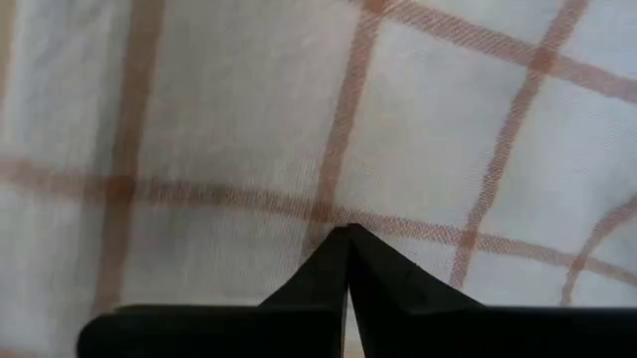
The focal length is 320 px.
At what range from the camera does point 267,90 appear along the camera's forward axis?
0.09 meters

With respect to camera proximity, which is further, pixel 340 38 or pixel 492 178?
pixel 492 178

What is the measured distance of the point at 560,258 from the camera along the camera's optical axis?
0.13m

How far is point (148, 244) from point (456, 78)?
0.11 metres

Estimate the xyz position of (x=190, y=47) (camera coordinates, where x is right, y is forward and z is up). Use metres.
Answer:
(-0.035, 0.086, 0.036)

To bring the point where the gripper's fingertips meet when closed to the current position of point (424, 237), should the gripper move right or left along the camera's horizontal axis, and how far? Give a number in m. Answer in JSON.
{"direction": "right", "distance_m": 0.027}

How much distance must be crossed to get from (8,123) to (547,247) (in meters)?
0.18

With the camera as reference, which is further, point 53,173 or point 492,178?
point 492,178

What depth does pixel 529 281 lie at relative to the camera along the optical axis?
5.18 inches

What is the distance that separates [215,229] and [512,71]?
0.11m

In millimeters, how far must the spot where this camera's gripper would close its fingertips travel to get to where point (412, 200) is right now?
25

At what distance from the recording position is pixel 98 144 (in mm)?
89

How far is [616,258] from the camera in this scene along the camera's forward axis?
0.453 ft

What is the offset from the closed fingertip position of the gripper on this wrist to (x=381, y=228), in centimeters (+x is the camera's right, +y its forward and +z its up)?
(1.1, 0.2, 0.3)

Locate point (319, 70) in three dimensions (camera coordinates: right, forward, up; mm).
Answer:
(0, 93, 32)

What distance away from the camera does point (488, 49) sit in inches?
3.96

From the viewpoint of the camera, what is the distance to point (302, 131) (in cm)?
9.8

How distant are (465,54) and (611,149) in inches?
2.92

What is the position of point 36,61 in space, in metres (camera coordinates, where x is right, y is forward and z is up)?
(-0.072, 0.080, 0.030)

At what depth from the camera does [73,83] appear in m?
0.08

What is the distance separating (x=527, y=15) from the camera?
10.0 centimetres

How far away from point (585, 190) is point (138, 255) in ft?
0.54

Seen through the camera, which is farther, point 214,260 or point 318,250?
point 214,260

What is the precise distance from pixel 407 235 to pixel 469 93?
5.2 cm

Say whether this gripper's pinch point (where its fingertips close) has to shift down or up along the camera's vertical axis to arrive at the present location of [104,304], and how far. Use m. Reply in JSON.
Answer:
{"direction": "down", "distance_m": 0.020}
